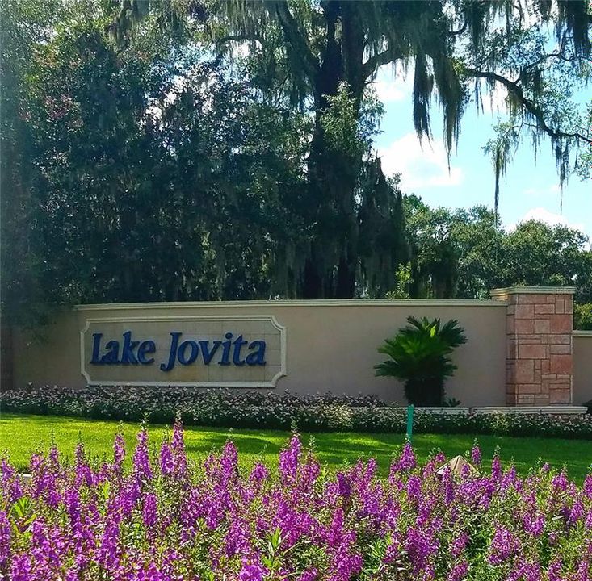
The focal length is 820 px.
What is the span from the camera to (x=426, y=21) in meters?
17.7

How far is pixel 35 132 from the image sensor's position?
1817 centimetres

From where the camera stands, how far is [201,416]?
13.6m

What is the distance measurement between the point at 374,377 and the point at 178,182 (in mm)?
6405

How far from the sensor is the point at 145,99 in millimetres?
19062

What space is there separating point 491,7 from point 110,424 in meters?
12.7

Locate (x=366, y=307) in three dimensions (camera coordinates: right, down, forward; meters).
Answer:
(1.37, 0.32, 16.00)

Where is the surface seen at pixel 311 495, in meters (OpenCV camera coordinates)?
(0.10, 1.35, 5.39)

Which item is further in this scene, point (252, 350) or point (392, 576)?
point (252, 350)

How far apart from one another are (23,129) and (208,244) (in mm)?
4827

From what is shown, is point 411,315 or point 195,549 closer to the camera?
point 195,549

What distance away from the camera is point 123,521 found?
4613 millimetres

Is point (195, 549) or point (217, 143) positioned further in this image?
point (217, 143)

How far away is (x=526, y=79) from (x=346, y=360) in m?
8.75

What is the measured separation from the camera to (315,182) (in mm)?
18797

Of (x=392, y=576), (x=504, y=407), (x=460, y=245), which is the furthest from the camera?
(x=460, y=245)

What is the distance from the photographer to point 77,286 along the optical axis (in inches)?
724

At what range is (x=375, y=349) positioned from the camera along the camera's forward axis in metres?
16.0

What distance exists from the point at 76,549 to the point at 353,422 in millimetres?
9569

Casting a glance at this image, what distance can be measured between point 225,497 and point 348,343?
1104 centimetres

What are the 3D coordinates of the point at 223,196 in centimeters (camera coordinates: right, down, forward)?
(-166, -215, 1873)

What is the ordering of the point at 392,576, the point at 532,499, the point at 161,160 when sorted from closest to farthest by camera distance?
the point at 392,576 → the point at 532,499 → the point at 161,160

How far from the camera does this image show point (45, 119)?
18469mm
